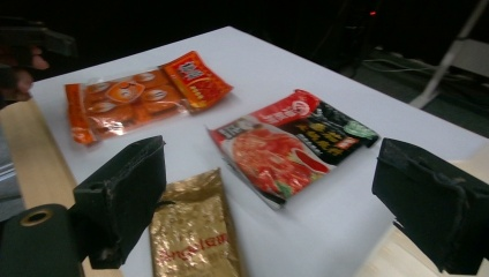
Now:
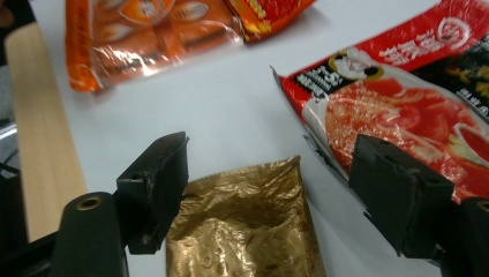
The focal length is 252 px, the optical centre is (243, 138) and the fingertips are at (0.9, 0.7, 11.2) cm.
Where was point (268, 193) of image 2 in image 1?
[204, 189]
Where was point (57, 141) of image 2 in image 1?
[55, 180]
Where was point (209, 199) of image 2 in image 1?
[170, 196]
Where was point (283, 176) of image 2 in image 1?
[211, 178]
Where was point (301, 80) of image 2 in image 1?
[221, 131]
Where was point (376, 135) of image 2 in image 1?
[256, 154]
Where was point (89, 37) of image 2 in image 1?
[82, 110]
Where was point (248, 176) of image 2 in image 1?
[193, 181]
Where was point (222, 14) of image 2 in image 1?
[175, 97]
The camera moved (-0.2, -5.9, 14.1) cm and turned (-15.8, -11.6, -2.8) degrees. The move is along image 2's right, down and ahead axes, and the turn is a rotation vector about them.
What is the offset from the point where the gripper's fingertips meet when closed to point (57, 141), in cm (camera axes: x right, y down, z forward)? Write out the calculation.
Match in image 1: (55, 180)
Lens distortion: small
Corrected for the turn = (55, 180) rotated by (15.8, 11.6, 2.8) degrees = (125, 102)
Shift in x = 125 - 57 = 68 px
Pixels from centre = 125 - 243 = -118 px
Depth = (focal length * move right - pixels from centre * move ahead) / shift = (252 * (-0.2) - (-118) * 14.1) / 68 = (-50.4 - (-1663.8)) / 68 = 1613.4 / 68 = 23.7 cm
Right of the camera ≈ -17.8 cm
Down from the camera ≈ 0.3 cm
Offset = (right, down, depth) - fingertips = (-17.8, 0.3, 23.7) - (0.9, 0.7, 11.2) = (-18.7, -0.4, 12.5) cm
Between the fingers? no
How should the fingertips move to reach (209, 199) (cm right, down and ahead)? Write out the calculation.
Match in image 1: (170, 196)
Lens distortion: small
Corrected for the turn = (170, 196) rotated by (15.8, 11.6, 2.8) degrees = (223, 122)
Shift in y = 122 - 199 = -77 px
Pixels from centre = 122 - 138 = -16 px
Depth = (focal length * move down - pixels from centre * move ahead) / shift = (252 * (-5.9) - (-16) * 14.1) / (-77) = (-1486.8 - (-225.6)) / (-77) = -1261.2 / (-77) = 16.4 cm
Right of the camera = (x - centre x) * depth / focal length = (209 - 243) * 16.4 / 252 = -2.2 cm
Down from the camera = (y - centre y) * depth / focal length = (199 - 138) * 16.4 / 252 = 4.0 cm
Offset = (right, down, depth) - fingertips = (-2.2, 4.0, 16.4) - (0.9, 0.7, 11.2) = (-3.1, 3.3, 5.2) cm
Between the fingers? no
